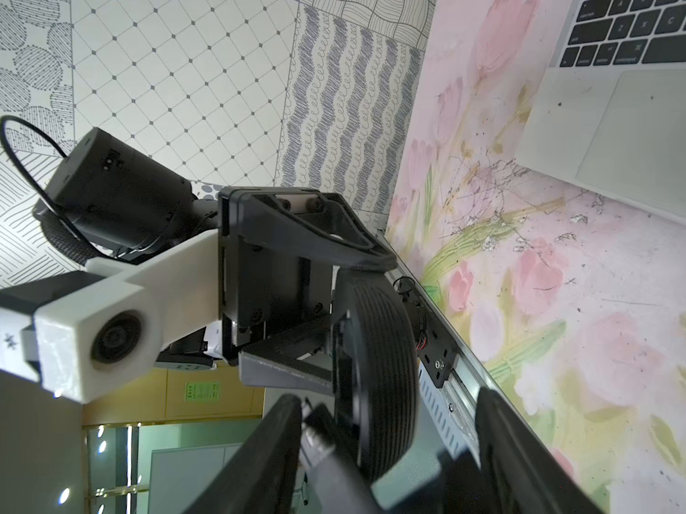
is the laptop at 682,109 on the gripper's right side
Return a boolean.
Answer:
True
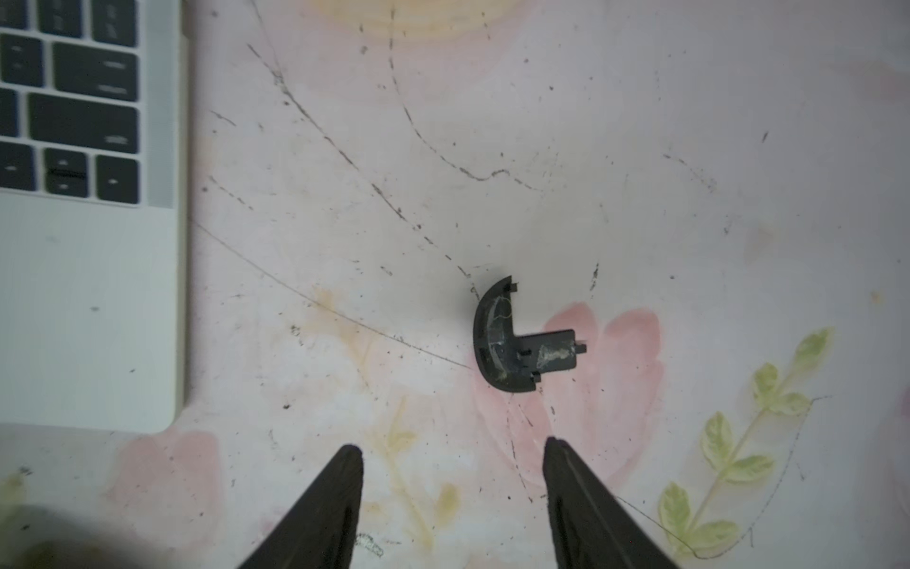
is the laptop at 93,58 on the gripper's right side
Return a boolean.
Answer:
False
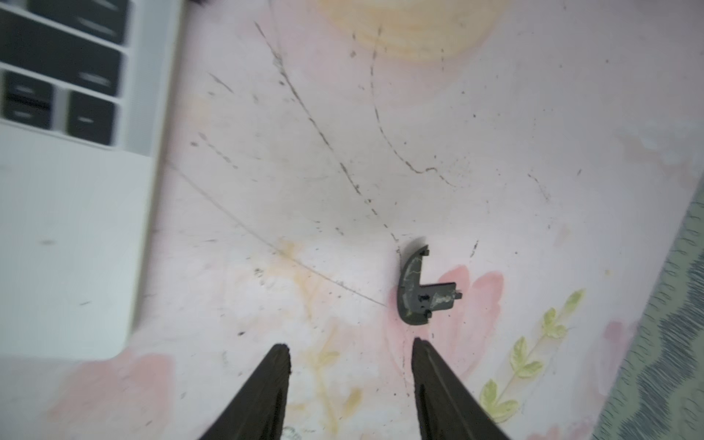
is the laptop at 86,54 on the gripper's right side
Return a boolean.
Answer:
False
